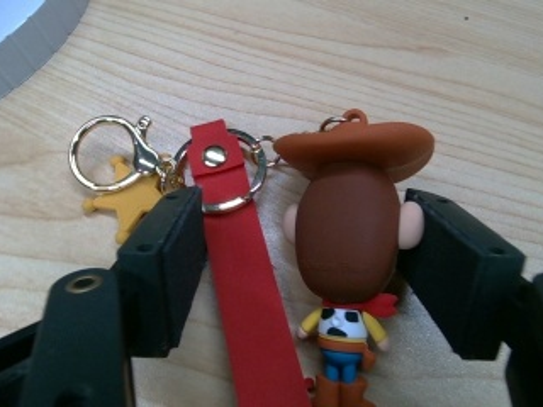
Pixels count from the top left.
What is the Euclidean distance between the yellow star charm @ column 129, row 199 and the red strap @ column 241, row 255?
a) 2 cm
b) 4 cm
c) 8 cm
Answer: b
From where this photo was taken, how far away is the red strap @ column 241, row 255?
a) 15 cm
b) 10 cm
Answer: b
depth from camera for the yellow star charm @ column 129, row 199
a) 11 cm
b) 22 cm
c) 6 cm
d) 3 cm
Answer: a
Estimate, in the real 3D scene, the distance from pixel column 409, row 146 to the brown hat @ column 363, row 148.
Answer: 1 cm
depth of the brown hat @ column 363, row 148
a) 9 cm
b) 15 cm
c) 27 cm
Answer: a
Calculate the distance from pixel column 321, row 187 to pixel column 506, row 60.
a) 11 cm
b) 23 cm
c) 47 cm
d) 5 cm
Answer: a
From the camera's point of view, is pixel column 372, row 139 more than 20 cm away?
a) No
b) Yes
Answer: a
